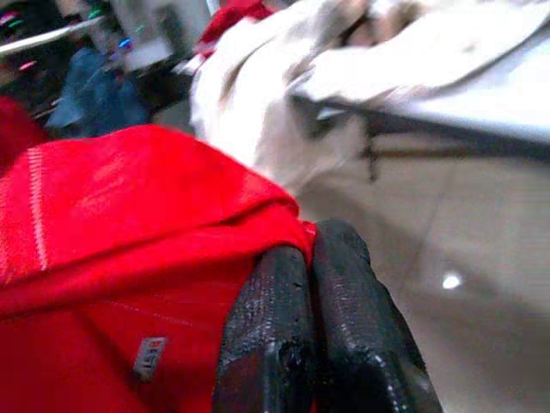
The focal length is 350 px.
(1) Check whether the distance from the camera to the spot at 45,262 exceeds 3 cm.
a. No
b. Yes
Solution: b
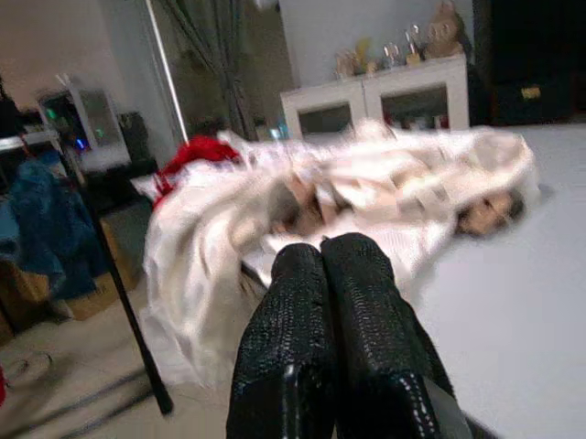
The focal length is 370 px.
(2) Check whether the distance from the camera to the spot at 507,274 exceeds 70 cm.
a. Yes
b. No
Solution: b
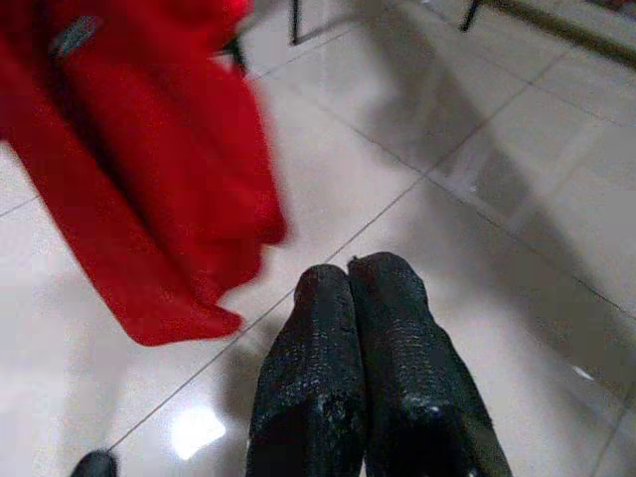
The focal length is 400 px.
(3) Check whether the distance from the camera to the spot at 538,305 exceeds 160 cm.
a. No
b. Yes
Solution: a
